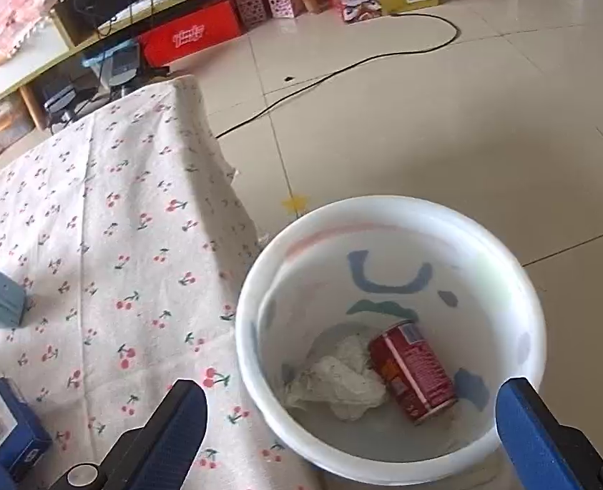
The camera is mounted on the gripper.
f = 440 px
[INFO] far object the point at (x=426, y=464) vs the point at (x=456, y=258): The point at (x=456, y=258)
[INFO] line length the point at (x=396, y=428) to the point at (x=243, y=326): 19.6 centimeters
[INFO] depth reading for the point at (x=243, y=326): 24.7 centimeters
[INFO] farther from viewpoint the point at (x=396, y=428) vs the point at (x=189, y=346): The point at (x=396, y=428)
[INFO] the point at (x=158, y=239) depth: 32.1 centimeters
